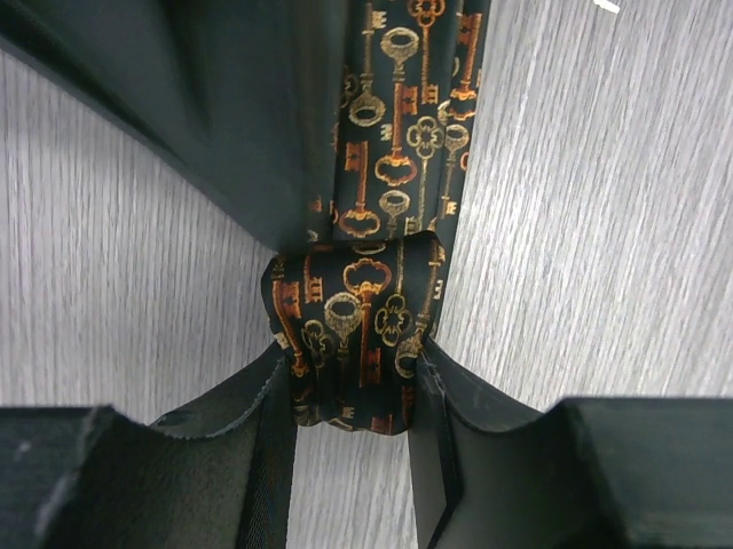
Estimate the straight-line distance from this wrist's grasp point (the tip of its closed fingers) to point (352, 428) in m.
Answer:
0.032

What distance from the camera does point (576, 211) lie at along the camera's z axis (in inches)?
6.00

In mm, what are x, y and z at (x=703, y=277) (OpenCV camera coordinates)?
(120, 0, 158)

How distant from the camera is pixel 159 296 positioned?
0.507ft

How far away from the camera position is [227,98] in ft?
0.286

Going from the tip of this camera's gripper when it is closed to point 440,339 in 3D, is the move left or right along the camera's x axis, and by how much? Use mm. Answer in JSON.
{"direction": "right", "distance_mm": 29}

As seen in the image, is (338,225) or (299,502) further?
(299,502)

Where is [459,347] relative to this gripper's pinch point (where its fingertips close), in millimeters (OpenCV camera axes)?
(36, 7, 12)

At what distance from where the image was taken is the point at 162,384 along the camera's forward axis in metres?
0.161

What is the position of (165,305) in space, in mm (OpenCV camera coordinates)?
(-70, 10, 155)

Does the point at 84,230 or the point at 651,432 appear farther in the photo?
the point at 84,230

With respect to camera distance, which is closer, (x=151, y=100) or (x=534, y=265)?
(x=151, y=100)

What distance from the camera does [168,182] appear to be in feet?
0.482

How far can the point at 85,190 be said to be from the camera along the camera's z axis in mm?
147

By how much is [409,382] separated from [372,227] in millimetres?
44

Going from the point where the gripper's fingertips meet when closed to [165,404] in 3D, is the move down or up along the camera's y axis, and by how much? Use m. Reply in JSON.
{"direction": "down", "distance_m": 0.028}

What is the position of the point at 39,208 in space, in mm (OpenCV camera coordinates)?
(-109, -23, 147)

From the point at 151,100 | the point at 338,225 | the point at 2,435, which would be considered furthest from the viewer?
the point at 338,225

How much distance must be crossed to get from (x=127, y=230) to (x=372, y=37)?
3.94 inches

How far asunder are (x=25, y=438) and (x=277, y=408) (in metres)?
0.065

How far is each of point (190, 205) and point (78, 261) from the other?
1.73 inches

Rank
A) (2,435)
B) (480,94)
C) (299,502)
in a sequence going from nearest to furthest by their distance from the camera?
(2,435) → (480,94) → (299,502)

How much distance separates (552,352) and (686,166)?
7.8 cm

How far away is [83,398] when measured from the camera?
0.161 metres

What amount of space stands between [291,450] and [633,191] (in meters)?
0.137

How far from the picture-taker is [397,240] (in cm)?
12.5

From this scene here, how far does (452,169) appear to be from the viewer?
0.453ft
